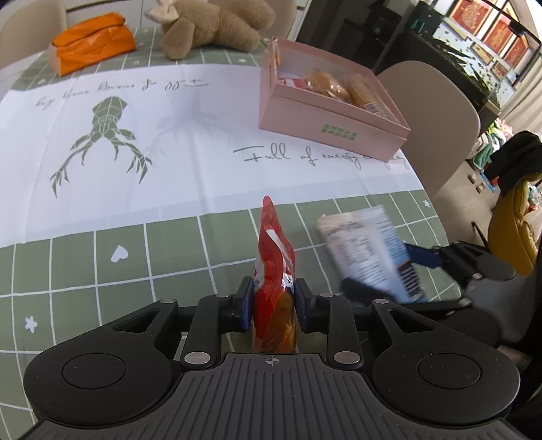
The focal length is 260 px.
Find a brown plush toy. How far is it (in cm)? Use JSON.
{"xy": [213, 24], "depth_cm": 34.1}
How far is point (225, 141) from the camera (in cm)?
27.0
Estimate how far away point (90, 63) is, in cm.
28.3
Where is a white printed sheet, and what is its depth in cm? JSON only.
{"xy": [135, 135], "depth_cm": 24.0}
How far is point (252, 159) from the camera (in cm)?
26.7
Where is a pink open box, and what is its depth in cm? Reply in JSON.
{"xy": [325, 122], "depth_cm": 28.6}
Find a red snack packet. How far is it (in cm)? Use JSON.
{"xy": [275, 270], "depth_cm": 13.5}
